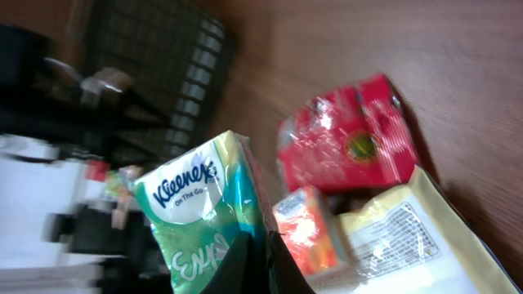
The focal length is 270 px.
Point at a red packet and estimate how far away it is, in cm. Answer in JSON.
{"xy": [347, 151], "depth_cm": 22.6}
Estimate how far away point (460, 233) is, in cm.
15.2
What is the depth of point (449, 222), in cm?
15.8
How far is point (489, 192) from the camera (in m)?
0.169
